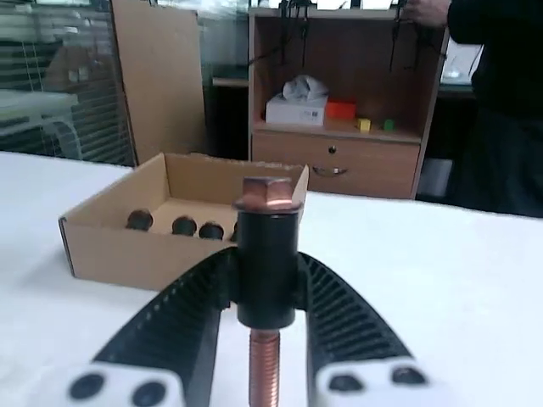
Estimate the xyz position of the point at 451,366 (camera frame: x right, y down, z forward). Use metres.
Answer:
(0.099, 0.093, 0.220)

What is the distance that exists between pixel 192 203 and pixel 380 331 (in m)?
0.340

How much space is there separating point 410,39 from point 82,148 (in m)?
1.111

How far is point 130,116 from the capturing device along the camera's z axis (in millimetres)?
1145

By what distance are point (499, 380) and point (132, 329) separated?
20.9 centimetres

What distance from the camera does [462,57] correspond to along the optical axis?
6.095ft

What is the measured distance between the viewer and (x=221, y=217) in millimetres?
384

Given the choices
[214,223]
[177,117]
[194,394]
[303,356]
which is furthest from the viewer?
[177,117]

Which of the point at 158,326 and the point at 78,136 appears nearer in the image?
the point at 158,326

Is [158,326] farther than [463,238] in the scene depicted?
No

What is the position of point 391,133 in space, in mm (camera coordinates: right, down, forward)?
(349, -218, 1188)

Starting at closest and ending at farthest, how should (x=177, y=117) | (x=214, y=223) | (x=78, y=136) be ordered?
(x=214, y=223), (x=78, y=136), (x=177, y=117)

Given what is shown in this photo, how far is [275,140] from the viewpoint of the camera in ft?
4.029

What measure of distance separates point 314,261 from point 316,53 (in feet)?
4.619

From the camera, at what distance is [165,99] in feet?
4.401

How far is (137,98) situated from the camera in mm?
1178

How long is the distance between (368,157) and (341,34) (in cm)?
49.1

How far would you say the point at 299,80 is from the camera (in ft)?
4.307

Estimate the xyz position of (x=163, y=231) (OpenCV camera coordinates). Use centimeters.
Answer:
(-10.6, 2.6, 35.1)

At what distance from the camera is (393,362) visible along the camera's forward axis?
80 mm

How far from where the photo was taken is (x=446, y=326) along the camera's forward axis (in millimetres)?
252

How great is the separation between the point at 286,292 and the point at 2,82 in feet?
3.820

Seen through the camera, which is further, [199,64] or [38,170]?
[199,64]
